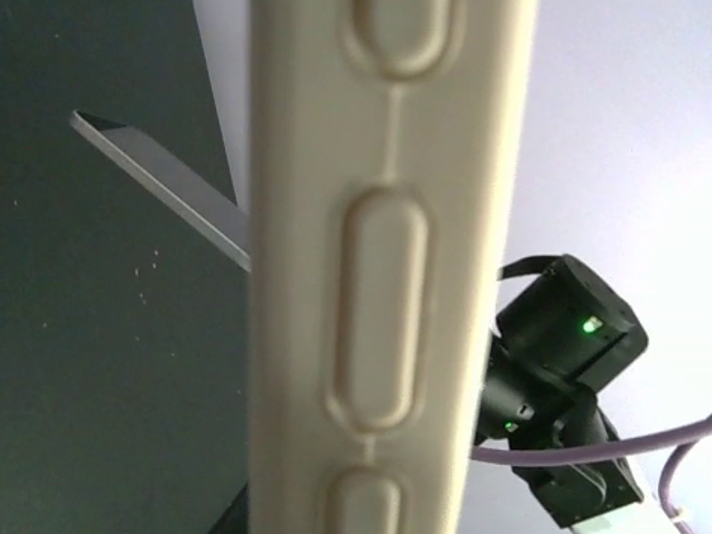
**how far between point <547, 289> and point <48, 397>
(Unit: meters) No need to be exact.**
0.32

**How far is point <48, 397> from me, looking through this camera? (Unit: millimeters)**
377

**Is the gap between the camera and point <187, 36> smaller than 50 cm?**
No.

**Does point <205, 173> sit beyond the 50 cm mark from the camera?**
Yes.

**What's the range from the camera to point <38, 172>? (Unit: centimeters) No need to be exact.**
40

